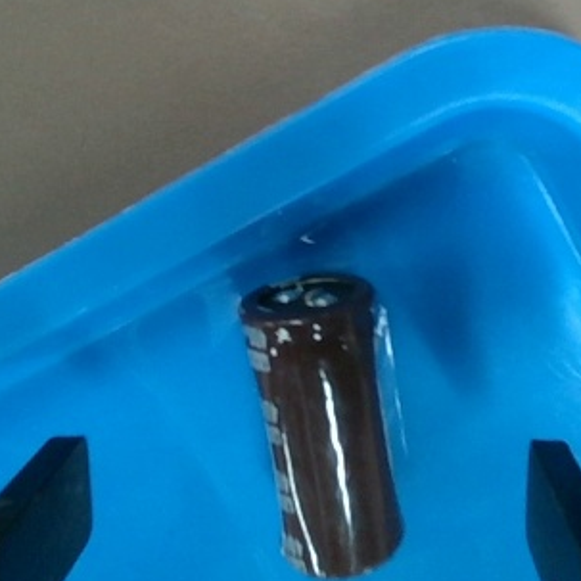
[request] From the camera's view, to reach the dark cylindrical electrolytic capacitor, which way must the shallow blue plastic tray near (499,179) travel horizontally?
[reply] Left
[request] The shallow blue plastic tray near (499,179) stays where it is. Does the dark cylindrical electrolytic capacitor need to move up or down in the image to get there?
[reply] Up
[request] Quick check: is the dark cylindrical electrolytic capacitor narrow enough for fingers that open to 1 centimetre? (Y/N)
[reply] N
